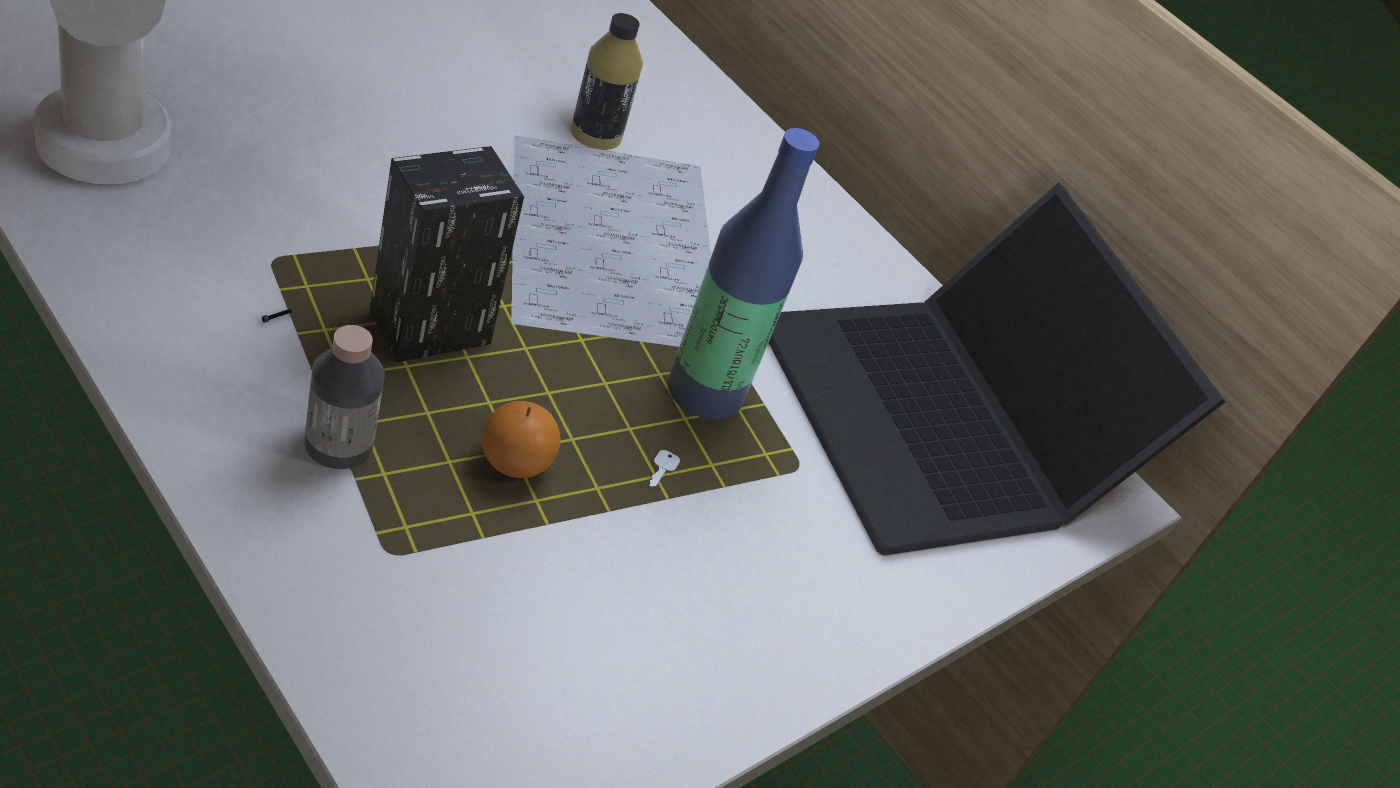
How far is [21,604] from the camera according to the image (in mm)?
1900

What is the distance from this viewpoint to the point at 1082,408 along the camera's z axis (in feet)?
4.646

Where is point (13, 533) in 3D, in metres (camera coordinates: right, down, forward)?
(-0.917, 0.186, 1.968)

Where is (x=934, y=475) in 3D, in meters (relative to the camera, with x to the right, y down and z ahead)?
(0.222, 0.077, 1.394)

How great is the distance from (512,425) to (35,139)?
0.559 m

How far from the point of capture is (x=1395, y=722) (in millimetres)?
2390

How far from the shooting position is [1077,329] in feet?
4.734

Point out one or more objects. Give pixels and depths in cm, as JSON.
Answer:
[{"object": "bottle", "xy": [344, 400], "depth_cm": 117.2}]

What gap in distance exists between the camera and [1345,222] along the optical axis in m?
1.341

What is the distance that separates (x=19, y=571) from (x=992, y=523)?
1.297 metres

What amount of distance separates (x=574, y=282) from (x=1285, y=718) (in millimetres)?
1500

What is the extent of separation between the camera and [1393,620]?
8.385 feet

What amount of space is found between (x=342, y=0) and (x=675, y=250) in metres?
0.515

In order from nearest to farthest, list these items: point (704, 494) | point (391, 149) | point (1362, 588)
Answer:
1. point (704, 494)
2. point (391, 149)
3. point (1362, 588)

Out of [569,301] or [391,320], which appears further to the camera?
[569,301]

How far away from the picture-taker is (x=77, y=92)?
1343 mm

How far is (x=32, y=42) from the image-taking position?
4.937ft

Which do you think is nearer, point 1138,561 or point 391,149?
point 391,149
